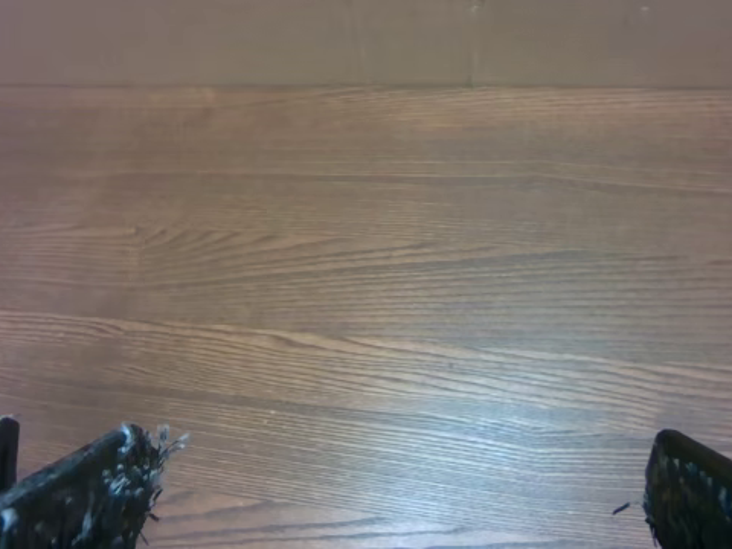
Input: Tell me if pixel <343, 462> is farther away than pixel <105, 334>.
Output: nope
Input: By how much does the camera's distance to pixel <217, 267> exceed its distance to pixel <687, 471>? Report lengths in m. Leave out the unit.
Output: 0.515
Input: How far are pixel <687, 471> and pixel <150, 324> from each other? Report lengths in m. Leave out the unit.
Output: 0.574
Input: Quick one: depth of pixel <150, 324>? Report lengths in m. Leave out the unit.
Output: 0.571
